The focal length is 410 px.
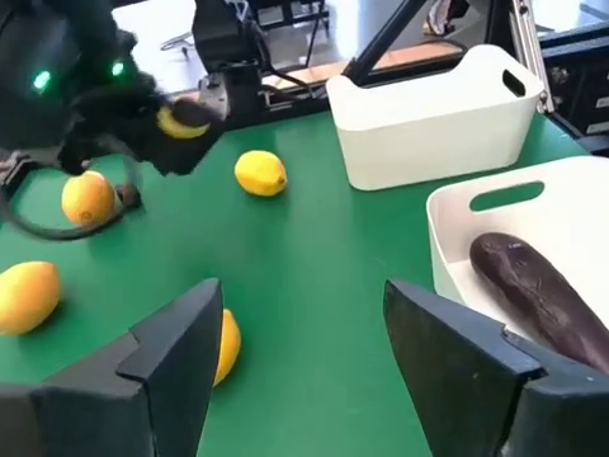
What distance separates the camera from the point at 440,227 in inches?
12.82

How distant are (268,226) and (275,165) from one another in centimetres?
7.1

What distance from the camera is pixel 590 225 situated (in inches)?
13.07

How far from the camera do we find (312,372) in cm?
30.8

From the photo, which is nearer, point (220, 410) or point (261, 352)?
point (220, 410)

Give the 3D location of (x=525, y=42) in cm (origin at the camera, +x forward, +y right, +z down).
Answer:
(52.9, 27.0, -22.8)

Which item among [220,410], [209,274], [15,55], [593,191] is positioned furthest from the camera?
[209,274]

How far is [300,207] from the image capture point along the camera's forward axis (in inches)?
17.78

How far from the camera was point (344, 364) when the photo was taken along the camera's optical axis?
12.17 inches

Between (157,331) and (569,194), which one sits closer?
(157,331)

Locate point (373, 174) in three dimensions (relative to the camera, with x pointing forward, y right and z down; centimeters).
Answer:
(43.4, 7.0, -5.6)

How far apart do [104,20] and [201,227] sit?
0.234 metres

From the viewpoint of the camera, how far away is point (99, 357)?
0.205 ft

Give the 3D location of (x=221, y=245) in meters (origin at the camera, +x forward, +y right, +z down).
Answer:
(0.423, -0.087, 0.018)

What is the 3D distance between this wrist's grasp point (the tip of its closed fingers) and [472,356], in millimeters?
47

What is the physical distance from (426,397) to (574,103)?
70.1cm

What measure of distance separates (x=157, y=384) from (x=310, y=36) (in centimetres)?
355.6

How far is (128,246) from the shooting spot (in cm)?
44.3

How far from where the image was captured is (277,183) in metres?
0.456

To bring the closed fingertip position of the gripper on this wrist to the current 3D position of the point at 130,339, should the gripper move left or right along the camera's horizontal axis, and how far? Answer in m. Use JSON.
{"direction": "left", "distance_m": 0.031}

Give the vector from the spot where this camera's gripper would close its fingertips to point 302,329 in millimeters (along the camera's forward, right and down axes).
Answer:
(226, -3, 62)

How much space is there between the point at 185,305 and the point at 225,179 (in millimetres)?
442

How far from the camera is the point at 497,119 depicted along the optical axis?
399 mm

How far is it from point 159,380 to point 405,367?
6.0cm

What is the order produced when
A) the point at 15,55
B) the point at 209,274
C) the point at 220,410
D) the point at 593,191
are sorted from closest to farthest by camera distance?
the point at 15,55, the point at 220,410, the point at 593,191, the point at 209,274

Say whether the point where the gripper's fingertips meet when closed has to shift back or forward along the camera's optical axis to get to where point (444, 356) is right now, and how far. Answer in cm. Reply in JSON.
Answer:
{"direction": "back", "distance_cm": 2.9}

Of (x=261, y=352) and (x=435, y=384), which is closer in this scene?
(x=435, y=384)
